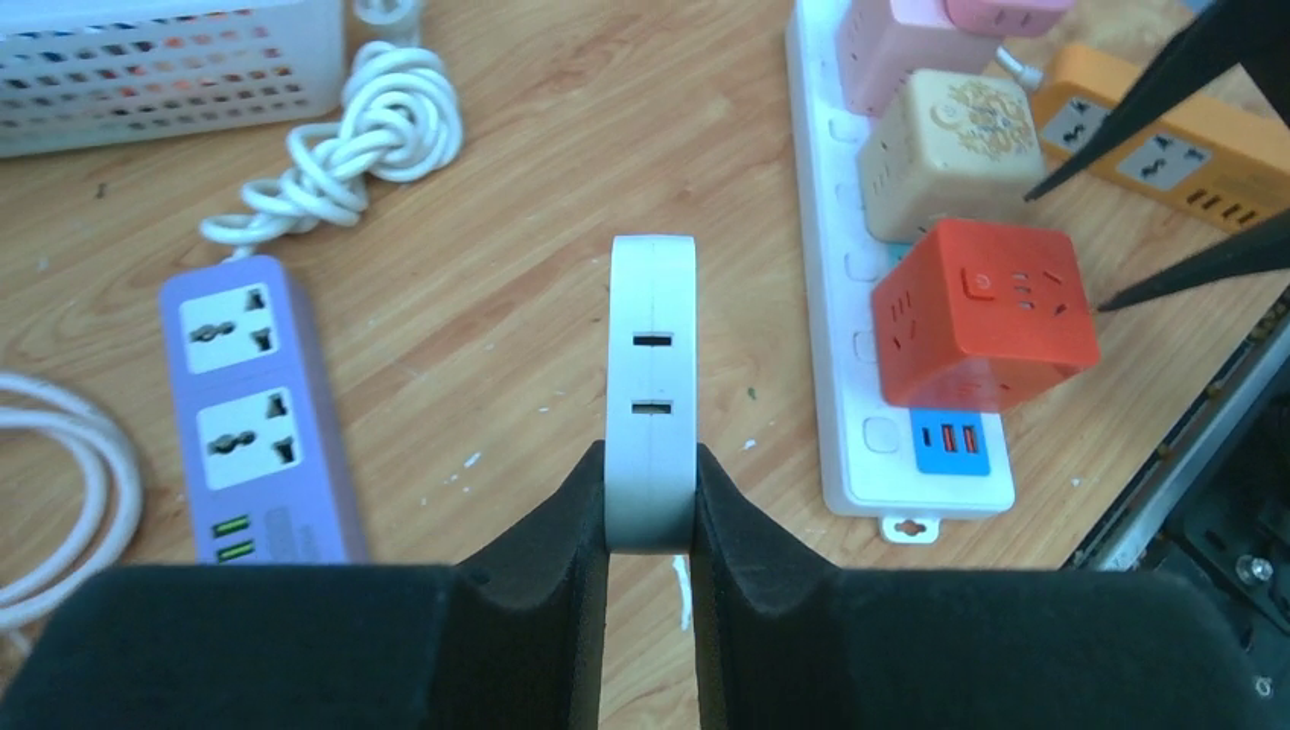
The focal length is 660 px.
Out of the white strip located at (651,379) and the red socket block located at (983,320), which is bigger in real life? The red socket block.
does moving the red socket block located at (983,320) to the white strip mean bringing it closer to the camera or farther from the camera? Closer.
Which way, closer to the camera or farther from it, must the white strip be carried to arrive at the beige cube located at (951,160)? Farther.
From the viewpoint of the camera, is the beige cube located at (951,160) to the right or left of the white strip? Right.
in the frame, does the white strip sit left or right of the red socket block located at (983,320)? Left.
Which vertical direction in the frame gets the beige cube located at (951,160) over to the red socket block located at (983,320)? Down.
Which direction in the image, down or up, should the white strip be moved toward the beige cube located at (951,160)? Up.
